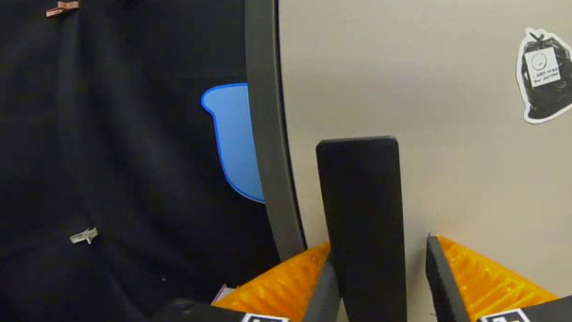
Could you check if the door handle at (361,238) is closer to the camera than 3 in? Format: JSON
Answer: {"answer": false}
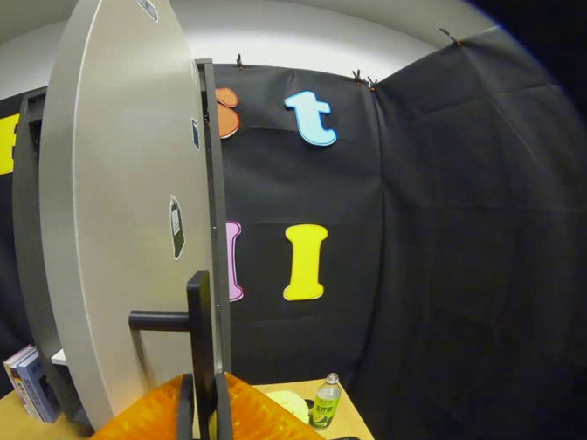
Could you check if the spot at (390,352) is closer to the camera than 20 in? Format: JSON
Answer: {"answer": false}
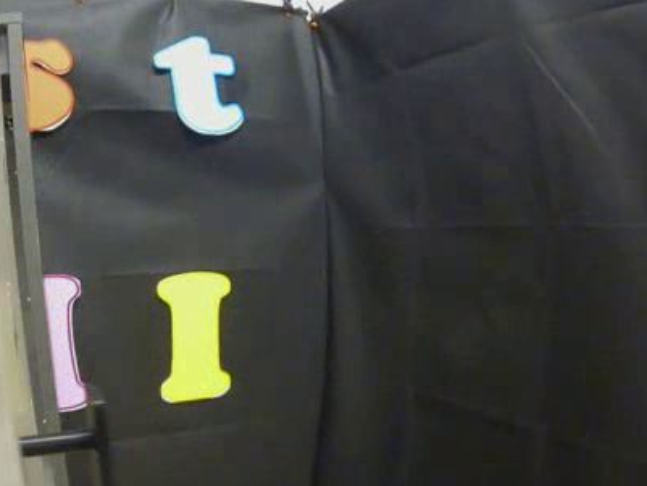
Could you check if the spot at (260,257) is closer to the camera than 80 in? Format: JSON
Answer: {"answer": true}
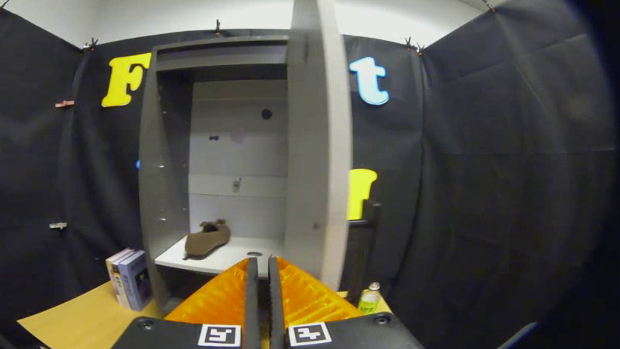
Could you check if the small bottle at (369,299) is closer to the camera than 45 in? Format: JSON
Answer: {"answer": true}
